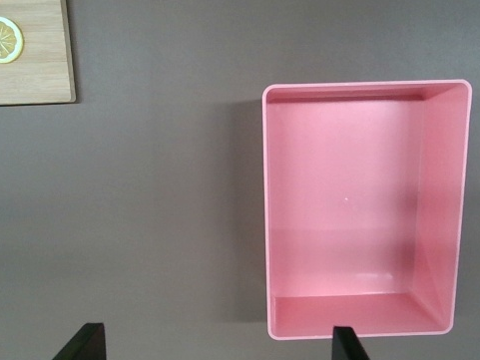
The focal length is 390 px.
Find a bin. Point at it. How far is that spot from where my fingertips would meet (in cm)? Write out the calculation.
Where the fingertips would meet: at (222, 333), depth ≈ 16.4 cm
Bin: at (365, 329), depth ≈ 51.2 cm
Ahead = object depth - fingertip depth = 51.2 - 16.4 = 34.8 cm
Right of the fingertips ≈ 16.7 cm
Down from the fingertips ≈ 12.2 cm
Straight-line distance = √(ahead² + right² + down²) = √(34.8² + 16.7² + 12.2²) = 40.5 cm
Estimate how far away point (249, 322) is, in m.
0.61
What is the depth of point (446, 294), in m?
0.51
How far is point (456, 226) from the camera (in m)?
0.48
